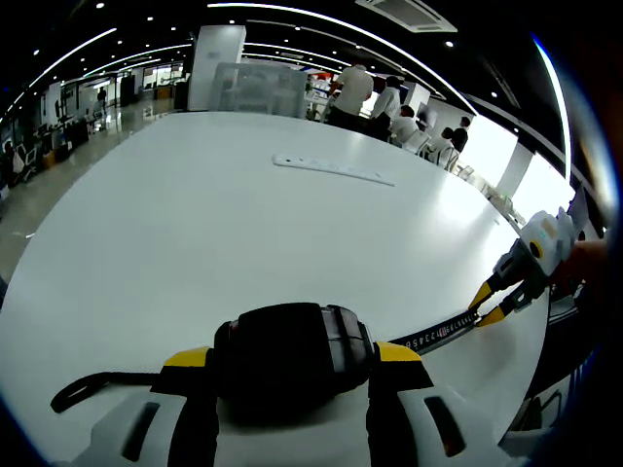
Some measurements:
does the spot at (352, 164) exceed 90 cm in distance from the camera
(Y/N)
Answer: N.
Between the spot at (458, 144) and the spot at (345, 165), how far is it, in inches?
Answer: 141.5 in.
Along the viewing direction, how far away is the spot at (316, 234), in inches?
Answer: 9.8 in.
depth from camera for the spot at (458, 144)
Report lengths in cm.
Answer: 241.1 cm.
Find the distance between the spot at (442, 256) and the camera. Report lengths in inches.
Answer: 11.5 in.
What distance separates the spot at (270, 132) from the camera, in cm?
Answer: 53.0 cm.
